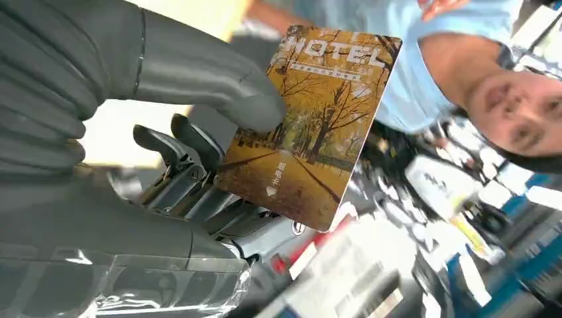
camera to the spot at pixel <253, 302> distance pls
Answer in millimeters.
1109mm
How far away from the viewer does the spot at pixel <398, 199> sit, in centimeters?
185.0cm
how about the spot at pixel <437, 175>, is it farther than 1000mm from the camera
yes
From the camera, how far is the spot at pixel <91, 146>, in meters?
0.419m
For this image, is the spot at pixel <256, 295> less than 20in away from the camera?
no
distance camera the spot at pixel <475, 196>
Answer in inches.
62.6in
